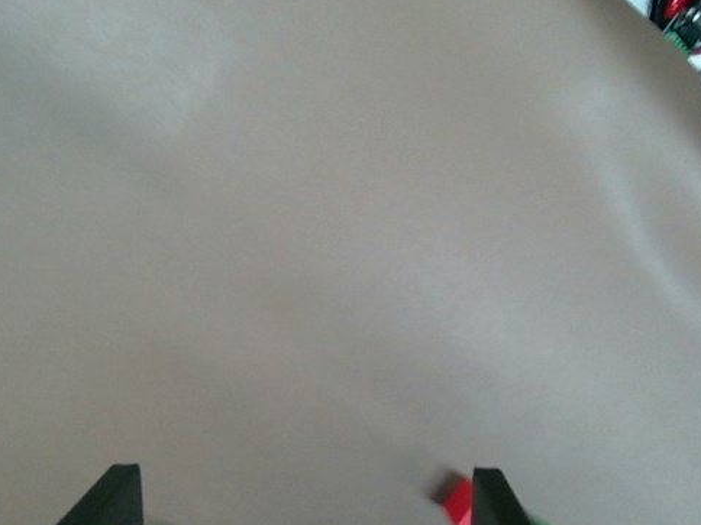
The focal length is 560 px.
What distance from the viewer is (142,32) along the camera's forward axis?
0.396 metres

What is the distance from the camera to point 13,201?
15.85 inches

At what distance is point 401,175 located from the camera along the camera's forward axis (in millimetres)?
433

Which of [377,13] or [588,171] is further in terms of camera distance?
[588,171]

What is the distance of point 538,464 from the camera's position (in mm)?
485

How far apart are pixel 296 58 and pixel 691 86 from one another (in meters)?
0.295

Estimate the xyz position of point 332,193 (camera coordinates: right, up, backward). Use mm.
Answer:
(-14, 52, -428)

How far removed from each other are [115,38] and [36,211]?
13.6cm

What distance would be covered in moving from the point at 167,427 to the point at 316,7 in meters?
0.338

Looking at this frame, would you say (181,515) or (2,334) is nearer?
(2,334)

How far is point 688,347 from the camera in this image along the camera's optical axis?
484mm

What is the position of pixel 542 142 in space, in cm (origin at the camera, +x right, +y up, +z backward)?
(14.8, 9.2, -43.9)

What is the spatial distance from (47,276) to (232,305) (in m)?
0.138

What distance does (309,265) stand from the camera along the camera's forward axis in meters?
0.435

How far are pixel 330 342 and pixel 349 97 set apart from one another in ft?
0.615

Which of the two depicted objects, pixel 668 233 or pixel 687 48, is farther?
pixel 668 233

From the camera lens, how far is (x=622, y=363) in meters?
0.479

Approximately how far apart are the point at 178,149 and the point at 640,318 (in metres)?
0.398

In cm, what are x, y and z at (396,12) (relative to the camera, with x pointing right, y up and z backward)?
(3.3, 18.1, -41.4)

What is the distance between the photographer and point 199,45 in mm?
402

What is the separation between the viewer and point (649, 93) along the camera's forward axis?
430mm
